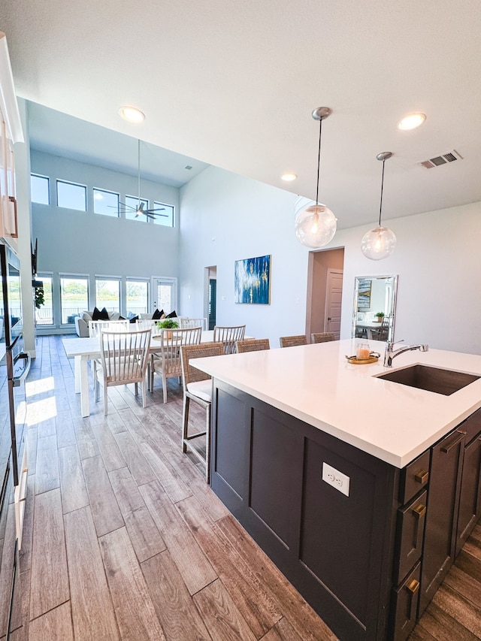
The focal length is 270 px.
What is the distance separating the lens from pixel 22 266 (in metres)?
5.01

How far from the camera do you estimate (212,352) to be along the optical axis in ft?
7.66

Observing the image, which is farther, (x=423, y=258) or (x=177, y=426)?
(x=423, y=258)

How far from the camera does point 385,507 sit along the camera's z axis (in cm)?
88

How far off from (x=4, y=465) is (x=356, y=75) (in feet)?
8.99

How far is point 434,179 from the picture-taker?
9.20ft

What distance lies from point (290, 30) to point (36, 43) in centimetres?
130

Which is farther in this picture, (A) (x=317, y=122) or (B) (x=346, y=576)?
(A) (x=317, y=122)

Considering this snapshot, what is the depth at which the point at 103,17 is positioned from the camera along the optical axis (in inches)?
49.6

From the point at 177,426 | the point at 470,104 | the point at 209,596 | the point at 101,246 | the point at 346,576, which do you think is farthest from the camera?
the point at 101,246

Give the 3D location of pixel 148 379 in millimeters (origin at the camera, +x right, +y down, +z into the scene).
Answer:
(-1376, 876, 4047)

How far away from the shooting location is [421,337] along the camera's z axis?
154 inches

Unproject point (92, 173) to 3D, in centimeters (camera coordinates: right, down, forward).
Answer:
(-470, -469, 862)

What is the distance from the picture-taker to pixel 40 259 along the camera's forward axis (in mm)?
8023

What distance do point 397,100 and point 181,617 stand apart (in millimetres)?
2958

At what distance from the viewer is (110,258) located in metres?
9.09

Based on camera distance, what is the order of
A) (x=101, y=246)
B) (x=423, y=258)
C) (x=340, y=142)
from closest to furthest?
(x=340, y=142) < (x=423, y=258) < (x=101, y=246)

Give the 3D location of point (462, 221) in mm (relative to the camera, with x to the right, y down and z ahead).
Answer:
(2860, -1278, 3486)

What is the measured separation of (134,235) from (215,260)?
136 inches

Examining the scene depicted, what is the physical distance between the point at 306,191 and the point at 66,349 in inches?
132

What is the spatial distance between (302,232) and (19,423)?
2532 millimetres

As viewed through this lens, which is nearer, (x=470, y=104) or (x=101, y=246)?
(x=470, y=104)

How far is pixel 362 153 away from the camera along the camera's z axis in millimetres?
2350
